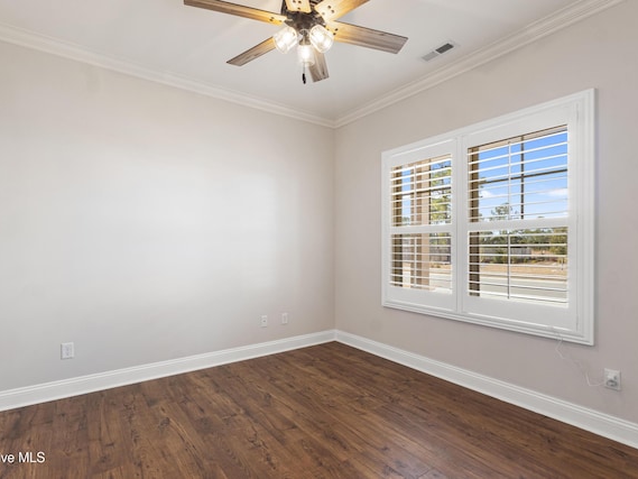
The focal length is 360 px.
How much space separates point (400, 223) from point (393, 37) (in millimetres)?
2038

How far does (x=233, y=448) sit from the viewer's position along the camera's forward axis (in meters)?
2.21

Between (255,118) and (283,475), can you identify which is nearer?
(283,475)

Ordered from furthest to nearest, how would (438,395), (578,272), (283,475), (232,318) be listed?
(232,318) > (438,395) > (578,272) > (283,475)

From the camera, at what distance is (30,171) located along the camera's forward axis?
8.90ft

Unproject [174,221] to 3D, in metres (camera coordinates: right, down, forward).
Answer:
(-1.41, -0.17, 3.42)

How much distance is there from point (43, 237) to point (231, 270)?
1.68 m

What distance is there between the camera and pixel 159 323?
3.33 meters

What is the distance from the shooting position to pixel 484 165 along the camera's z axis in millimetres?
3116

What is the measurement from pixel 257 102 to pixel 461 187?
2347 mm

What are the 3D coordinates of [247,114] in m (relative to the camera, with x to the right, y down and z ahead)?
(-0.80, -1.38, 3.94)

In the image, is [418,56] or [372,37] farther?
[418,56]

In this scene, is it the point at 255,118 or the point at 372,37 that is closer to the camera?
the point at 372,37

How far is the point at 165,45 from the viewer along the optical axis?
9.45 ft

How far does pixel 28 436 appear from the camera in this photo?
225cm

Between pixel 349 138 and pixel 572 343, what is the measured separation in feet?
10.2

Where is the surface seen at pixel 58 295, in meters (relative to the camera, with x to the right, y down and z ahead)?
(-2.12, 0.46, 2.82)

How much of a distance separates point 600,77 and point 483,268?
1543 mm

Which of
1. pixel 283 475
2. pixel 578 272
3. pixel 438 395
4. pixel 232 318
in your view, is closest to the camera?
pixel 283 475

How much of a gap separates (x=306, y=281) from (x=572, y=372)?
2.70m

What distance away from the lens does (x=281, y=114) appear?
4226 mm

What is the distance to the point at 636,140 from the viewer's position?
7.69 feet

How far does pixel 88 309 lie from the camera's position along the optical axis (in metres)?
2.95
